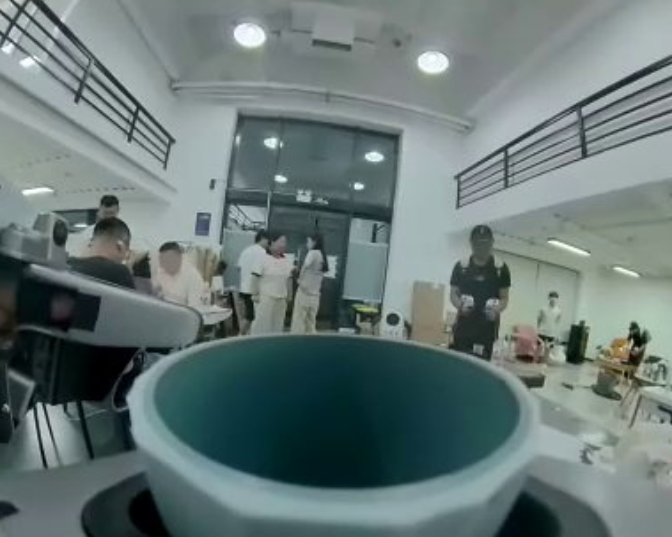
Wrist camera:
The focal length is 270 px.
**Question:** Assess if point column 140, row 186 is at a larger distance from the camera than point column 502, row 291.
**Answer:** Yes

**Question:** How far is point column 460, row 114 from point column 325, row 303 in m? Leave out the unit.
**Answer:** 4.95

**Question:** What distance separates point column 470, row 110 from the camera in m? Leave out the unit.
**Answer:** 5.02

